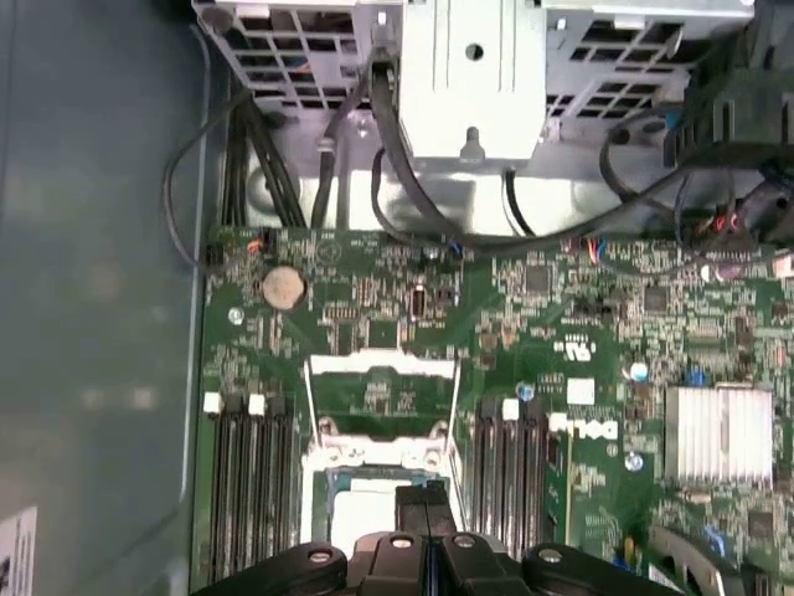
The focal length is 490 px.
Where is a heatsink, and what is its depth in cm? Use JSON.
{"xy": [715, 435], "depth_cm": 22.6}
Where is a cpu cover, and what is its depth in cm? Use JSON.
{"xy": [380, 365], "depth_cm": 23.8}
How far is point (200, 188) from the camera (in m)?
0.23
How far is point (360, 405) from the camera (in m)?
0.24
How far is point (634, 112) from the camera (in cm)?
24.0
